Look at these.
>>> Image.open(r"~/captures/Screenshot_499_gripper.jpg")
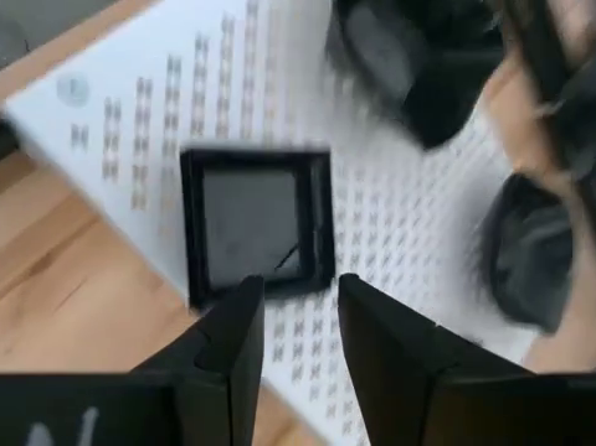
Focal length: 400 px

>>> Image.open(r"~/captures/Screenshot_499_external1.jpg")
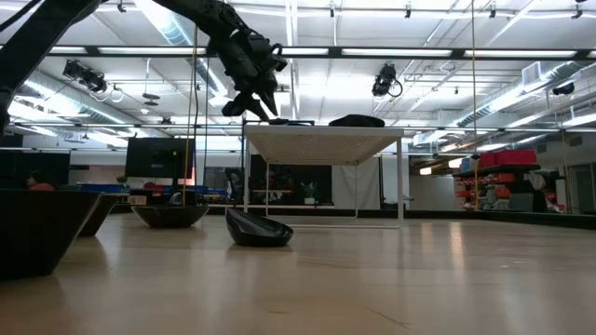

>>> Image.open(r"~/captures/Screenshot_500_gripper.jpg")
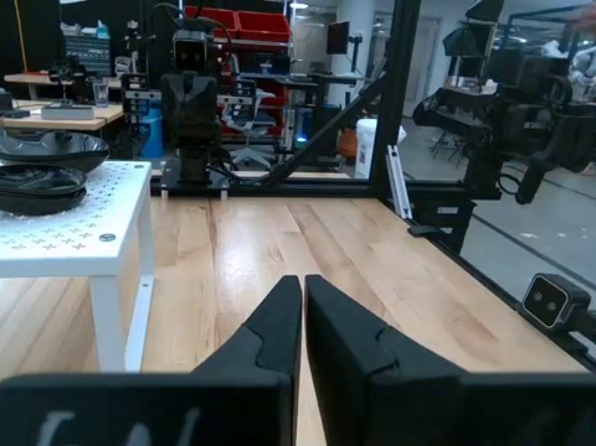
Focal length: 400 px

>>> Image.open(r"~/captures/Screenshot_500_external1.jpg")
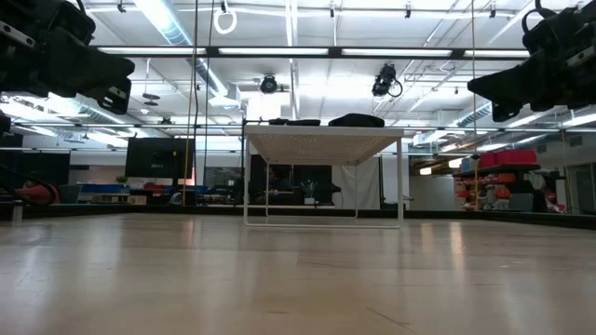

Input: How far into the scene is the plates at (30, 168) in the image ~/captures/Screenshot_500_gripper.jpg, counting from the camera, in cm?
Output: roughly 28.1 cm
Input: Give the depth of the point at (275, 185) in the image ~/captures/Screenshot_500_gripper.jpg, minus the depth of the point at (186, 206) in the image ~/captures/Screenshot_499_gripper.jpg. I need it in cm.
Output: 62.9 cm
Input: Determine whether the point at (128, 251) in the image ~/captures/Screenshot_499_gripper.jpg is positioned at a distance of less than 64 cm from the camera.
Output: yes
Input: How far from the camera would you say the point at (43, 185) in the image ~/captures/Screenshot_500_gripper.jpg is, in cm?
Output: roughly 25.9 cm
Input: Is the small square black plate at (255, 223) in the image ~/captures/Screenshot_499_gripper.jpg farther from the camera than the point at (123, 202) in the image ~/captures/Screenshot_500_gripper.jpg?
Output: no
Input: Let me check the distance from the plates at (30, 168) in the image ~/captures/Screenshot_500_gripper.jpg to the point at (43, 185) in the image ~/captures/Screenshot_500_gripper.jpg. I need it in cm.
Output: roughly 3.7 cm
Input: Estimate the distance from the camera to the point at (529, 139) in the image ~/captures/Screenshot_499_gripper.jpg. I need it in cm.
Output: roughly 54.8 cm
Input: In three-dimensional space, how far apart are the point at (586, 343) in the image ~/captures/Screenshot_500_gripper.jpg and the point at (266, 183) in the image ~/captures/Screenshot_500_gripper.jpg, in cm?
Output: roughly 53.2 cm
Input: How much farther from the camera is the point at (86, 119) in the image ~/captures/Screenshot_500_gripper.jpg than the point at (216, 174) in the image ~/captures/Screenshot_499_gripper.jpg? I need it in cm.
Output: 160.2 cm
